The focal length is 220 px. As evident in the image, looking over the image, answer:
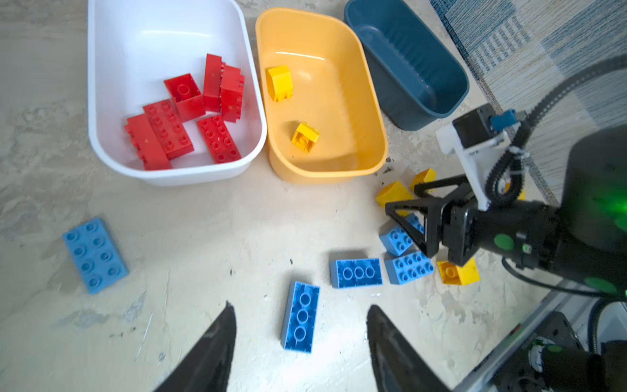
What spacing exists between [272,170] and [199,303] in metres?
0.17

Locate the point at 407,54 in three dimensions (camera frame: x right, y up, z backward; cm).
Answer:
(21.9, 25.9, -45.1)

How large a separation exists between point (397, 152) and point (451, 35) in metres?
0.48

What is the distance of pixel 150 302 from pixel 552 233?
380 millimetres

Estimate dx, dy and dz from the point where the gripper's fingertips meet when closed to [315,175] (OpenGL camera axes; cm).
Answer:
(1.7, 6.5, -15.6)

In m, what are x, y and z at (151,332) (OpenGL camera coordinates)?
(-0.150, -0.135, -0.220)

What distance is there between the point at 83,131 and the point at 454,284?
518 millimetres

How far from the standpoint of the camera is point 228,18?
0.997 ft

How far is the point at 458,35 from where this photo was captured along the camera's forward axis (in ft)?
1.96

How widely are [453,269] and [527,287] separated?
0.622 ft

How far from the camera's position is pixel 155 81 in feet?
0.97

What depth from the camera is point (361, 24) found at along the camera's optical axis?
44.2 cm

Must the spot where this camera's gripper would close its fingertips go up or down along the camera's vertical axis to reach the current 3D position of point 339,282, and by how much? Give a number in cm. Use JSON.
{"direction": "down", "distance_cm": 6.0}

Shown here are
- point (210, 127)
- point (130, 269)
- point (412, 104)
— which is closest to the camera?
point (130, 269)

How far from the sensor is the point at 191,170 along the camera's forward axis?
0.699ft

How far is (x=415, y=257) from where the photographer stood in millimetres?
307

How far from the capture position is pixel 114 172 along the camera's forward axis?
252 millimetres

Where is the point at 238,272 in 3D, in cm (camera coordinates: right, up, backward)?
(-7.4, -9.2, -25.9)

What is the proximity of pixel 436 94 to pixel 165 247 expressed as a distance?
20.88 inches

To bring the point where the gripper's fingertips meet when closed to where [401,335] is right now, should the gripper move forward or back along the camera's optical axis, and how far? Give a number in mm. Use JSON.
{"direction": "back", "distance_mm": 22}

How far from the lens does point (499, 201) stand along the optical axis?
21.0 centimetres

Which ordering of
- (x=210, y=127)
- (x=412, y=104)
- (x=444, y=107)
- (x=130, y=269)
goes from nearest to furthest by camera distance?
(x=130, y=269) → (x=210, y=127) → (x=412, y=104) → (x=444, y=107)

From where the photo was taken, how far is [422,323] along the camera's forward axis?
0.31 meters

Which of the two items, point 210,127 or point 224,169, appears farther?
point 210,127

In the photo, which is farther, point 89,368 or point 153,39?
point 153,39

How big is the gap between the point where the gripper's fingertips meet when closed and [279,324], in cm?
19.0

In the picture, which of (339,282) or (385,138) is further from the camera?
(385,138)
